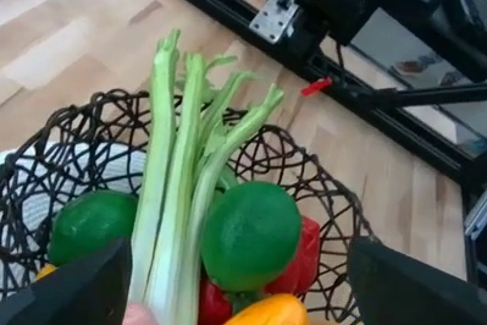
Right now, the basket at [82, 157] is 9.7 inches from the gripper tips.
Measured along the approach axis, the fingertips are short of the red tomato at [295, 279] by 7.0 inches.
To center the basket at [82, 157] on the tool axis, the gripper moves 4.4 inches left and 1.3 inches down.
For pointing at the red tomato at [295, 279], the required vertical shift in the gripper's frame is down.
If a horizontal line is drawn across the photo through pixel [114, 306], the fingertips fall above it.
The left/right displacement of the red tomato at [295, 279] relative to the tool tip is 2.4 inches right.
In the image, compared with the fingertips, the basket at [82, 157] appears higher.
